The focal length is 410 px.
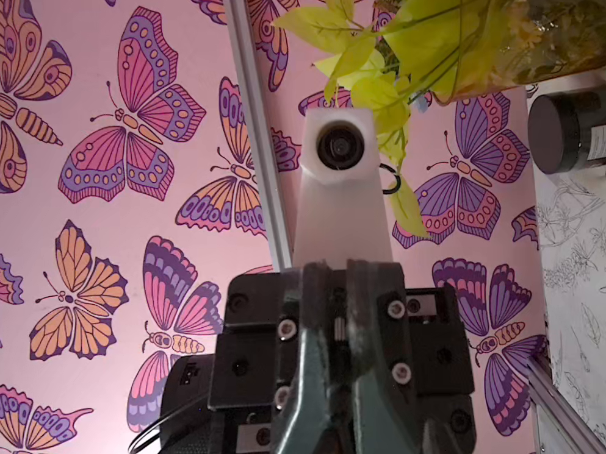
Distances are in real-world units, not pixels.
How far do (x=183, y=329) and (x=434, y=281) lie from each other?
429 millimetres

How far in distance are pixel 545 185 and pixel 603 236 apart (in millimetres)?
132

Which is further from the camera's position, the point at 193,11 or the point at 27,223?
the point at 27,223

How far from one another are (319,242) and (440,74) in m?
0.179

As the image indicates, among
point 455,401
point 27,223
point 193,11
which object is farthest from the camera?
point 27,223

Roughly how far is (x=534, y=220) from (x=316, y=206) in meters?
0.582

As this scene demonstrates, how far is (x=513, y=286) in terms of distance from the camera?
649 millimetres

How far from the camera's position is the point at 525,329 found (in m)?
0.659

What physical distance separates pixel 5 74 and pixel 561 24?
2.510 feet

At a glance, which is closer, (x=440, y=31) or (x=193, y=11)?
(x=440, y=31)

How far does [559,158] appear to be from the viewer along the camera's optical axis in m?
0.323

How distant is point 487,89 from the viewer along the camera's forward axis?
0.305 metres

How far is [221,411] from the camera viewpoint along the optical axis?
171 mm

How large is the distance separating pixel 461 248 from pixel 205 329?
1.468 ft

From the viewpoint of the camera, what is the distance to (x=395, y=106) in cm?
26.9

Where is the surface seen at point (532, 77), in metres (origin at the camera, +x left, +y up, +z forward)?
(-0.181, 0.111, 0.293)

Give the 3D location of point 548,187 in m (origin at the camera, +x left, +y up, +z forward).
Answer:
(-0.323, 0.048, 0.488)

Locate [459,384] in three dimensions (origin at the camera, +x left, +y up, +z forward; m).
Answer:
(-0.061, -0.057, 0.152)

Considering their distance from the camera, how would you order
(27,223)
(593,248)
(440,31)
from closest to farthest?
(440,31), (593,248), (27,223)

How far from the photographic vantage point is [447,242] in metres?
0.651

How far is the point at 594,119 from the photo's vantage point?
307mm

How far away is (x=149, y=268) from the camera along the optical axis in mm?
737

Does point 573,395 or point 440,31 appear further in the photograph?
point 573,395
